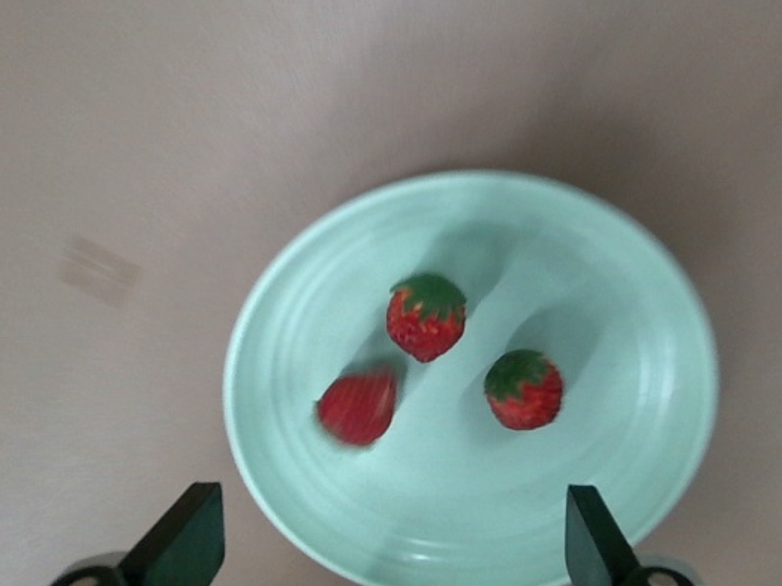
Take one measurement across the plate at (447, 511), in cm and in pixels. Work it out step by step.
Physical size ≈ 19.2 cm
Edge pixels: (225, 386), (716, 386)
Size in the image = 716 - 225 = 491 px
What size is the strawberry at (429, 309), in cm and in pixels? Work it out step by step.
Physical size ≈ 3.2 cm
Edge pixels: (396, 343), (455, 284)
Size in the image = √((455 - 396)² + (343 - 284)²) = 83 px
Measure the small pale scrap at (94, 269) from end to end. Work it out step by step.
Physical size ≈ 2.8 cm
Edge pixels: (66, 255), (130, 287)
Size in the image = √((130 - 66)² + (287 - 255)²) = 72 px
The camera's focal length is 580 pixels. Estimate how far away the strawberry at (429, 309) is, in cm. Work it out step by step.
Distance = focal length × physical size / size in the image = 580 × 3.2 / 83 = 22.4 cm
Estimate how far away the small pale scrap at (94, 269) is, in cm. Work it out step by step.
Distance = focal length × physical size / size in the image = 580 × 2.8 / 72 = 22.6 cm
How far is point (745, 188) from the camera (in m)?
0.231
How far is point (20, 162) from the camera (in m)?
0.226
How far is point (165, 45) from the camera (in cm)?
21.3
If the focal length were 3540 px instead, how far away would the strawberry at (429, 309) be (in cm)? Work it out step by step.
Distance = focal length × physical size / size in the image = 3540 × 3.2 / 83 = 136.5 cm
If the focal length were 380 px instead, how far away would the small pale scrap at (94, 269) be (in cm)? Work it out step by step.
Distance = focal length × physical size / size in the image = 380 × 2.8 / 72 = 14.8 cm
